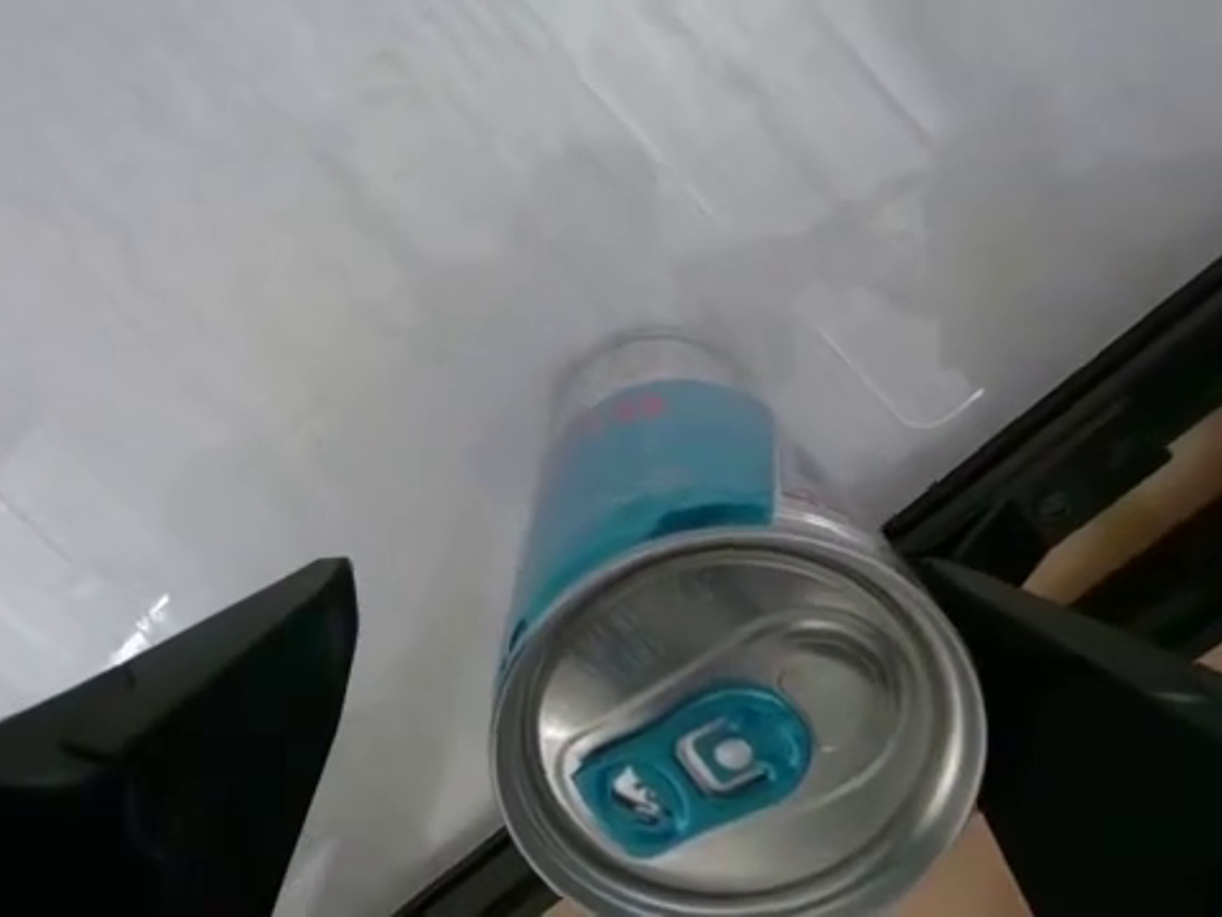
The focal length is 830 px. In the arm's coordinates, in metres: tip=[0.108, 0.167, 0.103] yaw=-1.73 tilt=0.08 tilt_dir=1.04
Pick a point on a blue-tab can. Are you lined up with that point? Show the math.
Blue-tab can: pixel (737, 722)
Spot straight below the gripper: (642, 600)
Gap right in the image ≈ 0.010 m
Gap up in the image ≈ -0.003 m
Image right, in the arm's axes = (cos(yaw), sin(yaw)) = (cos(-1.73), sin(-1.73)) = (-0.159, -0.987)
Image up, in the arm's axes = (-sin(yaw), cos(yaw)) = (0.987, -0.159)
Move = gap right * image right + gap up * image up = 0.010 * (-0.159, -0.987) + (-0.003) * (0.987, -0.159) = (-0.005, -0.009) m
New position = tip + move = (0.108, 0.167) + (-0.005, -0.009) = (0.103, 0.158) m
Distance to move = sqrt((-0.005)^2 + (-0.009)^2) = 0.010 m
Lined up (within 0.02 m)? 0.010 < 0.02, so yes
